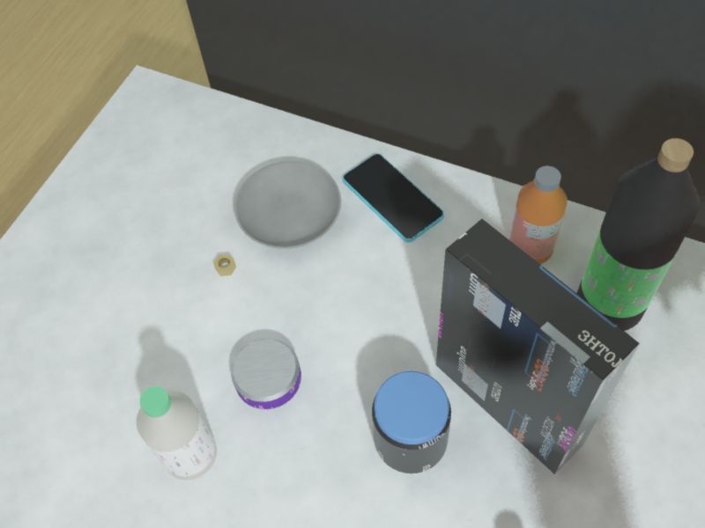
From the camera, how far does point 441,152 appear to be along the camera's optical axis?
4.890 feet

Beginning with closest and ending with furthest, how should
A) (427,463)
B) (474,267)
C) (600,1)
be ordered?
(474,267), (427,463), (600,1)

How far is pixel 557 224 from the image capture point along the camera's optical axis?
1.05 meters

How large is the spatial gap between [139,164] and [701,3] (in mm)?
801

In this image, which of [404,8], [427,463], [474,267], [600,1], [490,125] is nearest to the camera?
[474,267]

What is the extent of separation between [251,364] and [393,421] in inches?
8.51

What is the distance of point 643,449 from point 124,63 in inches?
68.48

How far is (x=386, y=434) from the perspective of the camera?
90.2cm

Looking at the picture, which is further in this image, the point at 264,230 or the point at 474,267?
the point at 264,230

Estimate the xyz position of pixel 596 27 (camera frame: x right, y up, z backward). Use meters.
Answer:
(0.331, 0.322, -1.128)

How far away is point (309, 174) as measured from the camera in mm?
1193

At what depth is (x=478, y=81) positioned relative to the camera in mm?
1306

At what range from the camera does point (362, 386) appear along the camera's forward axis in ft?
3.41

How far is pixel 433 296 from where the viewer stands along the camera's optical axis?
1.10 metres

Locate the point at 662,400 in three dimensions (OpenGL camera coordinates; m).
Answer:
(0.377, -0.167, -1.009)

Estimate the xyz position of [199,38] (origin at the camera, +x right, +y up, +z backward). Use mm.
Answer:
(-280, 413, -1518)

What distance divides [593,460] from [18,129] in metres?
1.71

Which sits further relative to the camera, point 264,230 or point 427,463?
point 264,230

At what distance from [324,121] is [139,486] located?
810mm

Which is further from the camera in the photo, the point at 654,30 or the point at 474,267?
the point at 654,30

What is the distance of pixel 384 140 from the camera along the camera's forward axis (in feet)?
5.03

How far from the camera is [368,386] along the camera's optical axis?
1039mm

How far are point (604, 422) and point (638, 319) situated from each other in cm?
14.3
